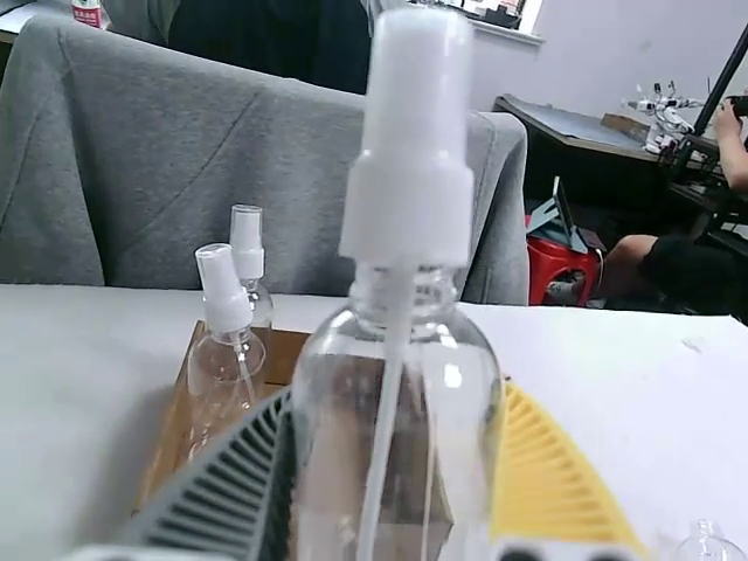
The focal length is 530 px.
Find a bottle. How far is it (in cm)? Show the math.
Pixel: (227, 359)
Endpoints: (191, 350), (265, 350)
Span in pixels = 265 - 191 = 74 px
Physical span ~ 4.2 cm
Depth = focal length * physical span / span in pixels = 530 * 4.2 / 74 = 30.1 cm
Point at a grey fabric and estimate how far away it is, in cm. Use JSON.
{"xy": [133, 140], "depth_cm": 40.0}
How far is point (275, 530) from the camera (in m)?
0.09
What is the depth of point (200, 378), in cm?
28.8
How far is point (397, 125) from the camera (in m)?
0.09
